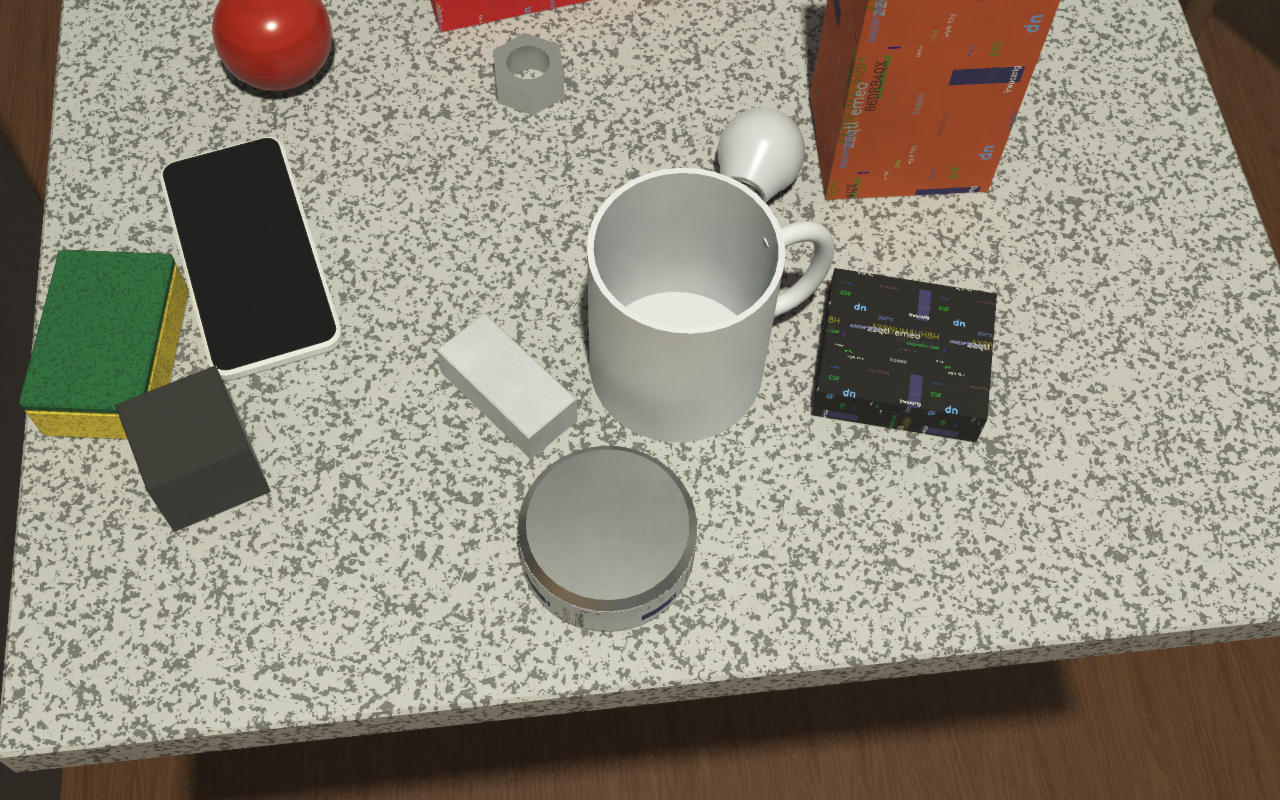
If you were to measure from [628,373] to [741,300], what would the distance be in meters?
0.094

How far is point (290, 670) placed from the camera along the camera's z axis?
2.294 ft

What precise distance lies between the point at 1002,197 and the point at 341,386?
380mm

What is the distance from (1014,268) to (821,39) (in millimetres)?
164

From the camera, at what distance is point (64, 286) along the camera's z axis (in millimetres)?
755

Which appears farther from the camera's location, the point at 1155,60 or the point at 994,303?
the point at 1155,60

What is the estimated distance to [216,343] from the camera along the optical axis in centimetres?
77.2

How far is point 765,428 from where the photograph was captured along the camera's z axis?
764 mm

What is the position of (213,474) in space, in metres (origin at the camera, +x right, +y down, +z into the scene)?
(-0.202, 0.035, 0.702)

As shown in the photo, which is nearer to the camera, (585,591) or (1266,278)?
(585,591)

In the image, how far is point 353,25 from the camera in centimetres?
88.6

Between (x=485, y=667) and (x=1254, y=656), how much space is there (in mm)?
1193

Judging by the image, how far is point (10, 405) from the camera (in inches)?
58.55

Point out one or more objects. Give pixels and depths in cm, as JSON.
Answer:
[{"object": "cube", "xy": [192, 448], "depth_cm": 69.7}, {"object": "box", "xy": [507, 385], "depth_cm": 74.4}]

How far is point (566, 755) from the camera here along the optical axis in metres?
1.557

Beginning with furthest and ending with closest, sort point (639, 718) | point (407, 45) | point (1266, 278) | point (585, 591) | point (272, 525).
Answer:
point (639, 718) → point (407, 45) → point (1266, 278) → point (272, 525) → point (585, 591)

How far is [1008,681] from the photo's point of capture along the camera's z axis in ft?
5.260

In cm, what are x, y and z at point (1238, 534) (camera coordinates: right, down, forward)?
(29.8, 6.7, 74.1)
